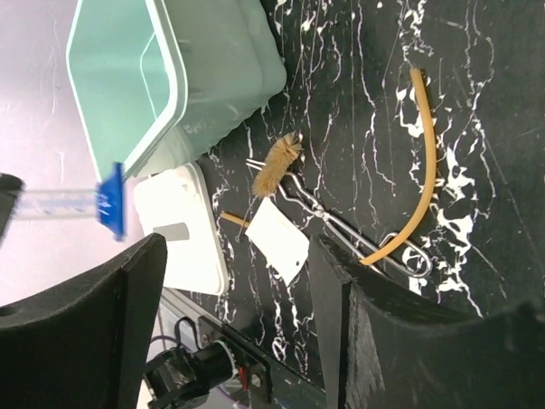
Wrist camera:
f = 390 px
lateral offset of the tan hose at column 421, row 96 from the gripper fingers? It's 13.6 cm to the right.
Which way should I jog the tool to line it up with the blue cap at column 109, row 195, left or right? The answer is left.
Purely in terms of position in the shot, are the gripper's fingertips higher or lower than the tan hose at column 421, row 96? In the shot, the gripper's fingertips appear lower than the tan hose at column 421, row 96.
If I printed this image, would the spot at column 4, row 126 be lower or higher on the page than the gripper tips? In the image, the spot at column 4, row 126 appears higher than the gripper tips.
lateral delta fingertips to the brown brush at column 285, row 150 Approximately 4.1 cm to the right.
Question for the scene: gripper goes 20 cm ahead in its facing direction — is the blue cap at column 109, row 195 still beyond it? no
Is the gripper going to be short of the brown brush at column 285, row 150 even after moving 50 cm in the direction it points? no
